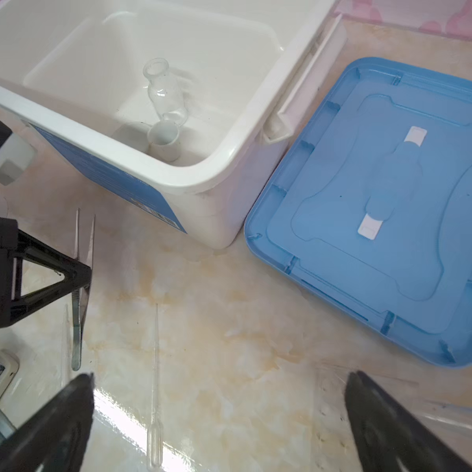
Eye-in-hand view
**A puck slides from the blue lid horizontally toward the right border of the image. Will it go over the image's central vertical line?**
no

**Assuming grippers parked at each side edge of the image and the closer one picks things up, will the left gripper pick up the blue lid?**
no

